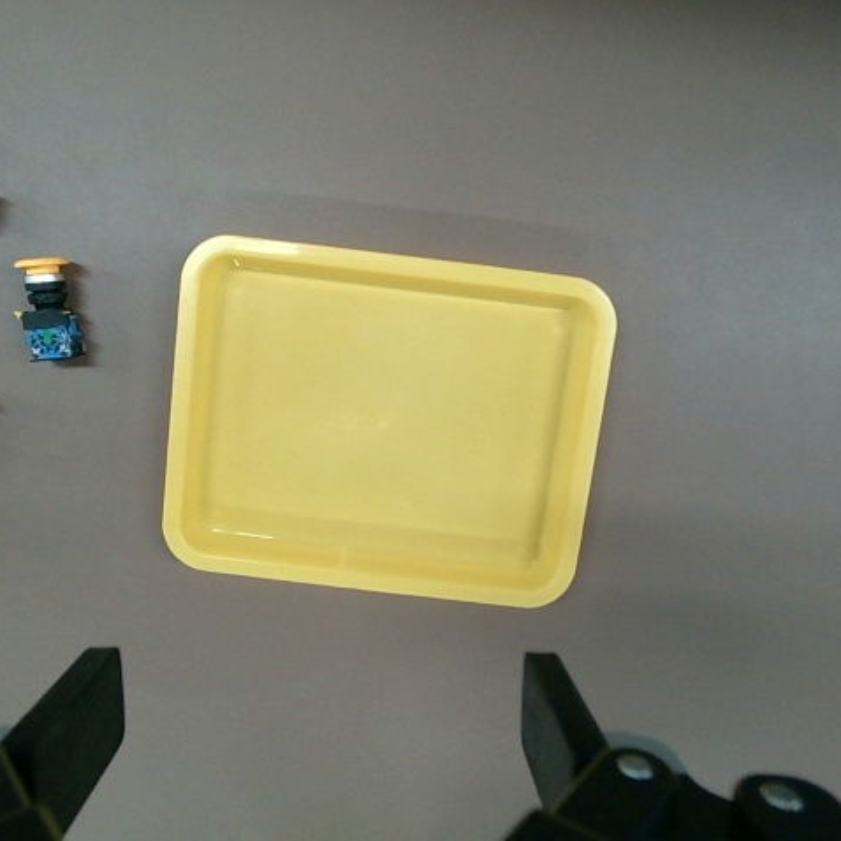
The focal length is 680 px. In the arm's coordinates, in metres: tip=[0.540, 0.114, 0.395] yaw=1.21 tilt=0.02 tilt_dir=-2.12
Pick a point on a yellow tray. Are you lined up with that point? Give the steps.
Yellow tray: pixel (389, 414)
Going straight down, the gripper lands at: (368, 439)
Offset right in the image ≈ 0.018 m
Offset up in the image ≈ 0.021 m
Image right, in the arm's axes = (cos(yaw), sin(yaw)) = (cos(1.21), sin(1.21)) = (0.353, 0.936)
Image up, in the arm's axes = (-sin(yaw), cos(yaw)) = (-0.936, 0.353)
Move = offset right × image right + offset up × image up = 0.018 × (0.353, 0.936) + 0.021 × (-0.936, 0.353) = (-0.013, 0.024) m
Target = tip + move = (0.540, 0.114) + (-0.013, 0.024) = (0.527, 0.138) m
Distance to move = √((-0.013)² + 0.024²) = 0.027 m
Lined up (within 0.02 m)? 0.027 ≥ 0.02, so no
